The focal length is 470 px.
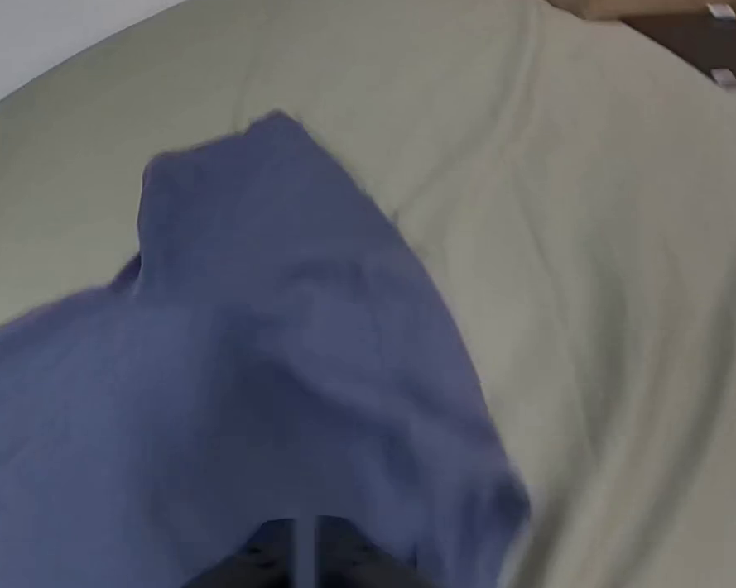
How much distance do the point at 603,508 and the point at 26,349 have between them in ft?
1.246

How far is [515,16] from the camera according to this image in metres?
0.458

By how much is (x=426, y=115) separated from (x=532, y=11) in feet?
0.846

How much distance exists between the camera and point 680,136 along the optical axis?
311 millimetres

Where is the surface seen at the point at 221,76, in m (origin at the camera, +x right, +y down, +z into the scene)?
(-0.160, -0.253, 0.486)

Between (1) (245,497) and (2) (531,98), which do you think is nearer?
(1) (245,497)

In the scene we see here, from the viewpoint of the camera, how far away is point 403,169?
32.6 cm

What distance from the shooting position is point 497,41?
1.393 feet

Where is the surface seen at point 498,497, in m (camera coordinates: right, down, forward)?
(0.056, 0.082, 0.177)

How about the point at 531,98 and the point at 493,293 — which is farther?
the point at 531,98

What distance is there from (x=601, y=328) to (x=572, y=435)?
62 mm

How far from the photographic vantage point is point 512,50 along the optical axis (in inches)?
16.07

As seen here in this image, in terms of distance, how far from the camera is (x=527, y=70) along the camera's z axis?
38.3 cm

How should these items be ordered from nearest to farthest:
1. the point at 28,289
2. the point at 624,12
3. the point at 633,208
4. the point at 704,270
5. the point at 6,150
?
the point at 704,270
the point at 633,208
the point at 28,289
the point at 624,12
the point at 6,150

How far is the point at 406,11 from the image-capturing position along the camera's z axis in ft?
1.663

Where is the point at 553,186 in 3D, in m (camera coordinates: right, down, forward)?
(0.124, -0.072, 0.295)

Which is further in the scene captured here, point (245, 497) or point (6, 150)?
point (6, 150)

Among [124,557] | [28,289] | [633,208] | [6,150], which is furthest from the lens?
[6,150]

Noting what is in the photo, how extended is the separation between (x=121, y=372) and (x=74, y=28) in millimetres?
921

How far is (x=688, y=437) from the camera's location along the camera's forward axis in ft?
0.621

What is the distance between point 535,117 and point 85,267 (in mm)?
375

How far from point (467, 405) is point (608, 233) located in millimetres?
148

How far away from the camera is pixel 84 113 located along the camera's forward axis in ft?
1.764
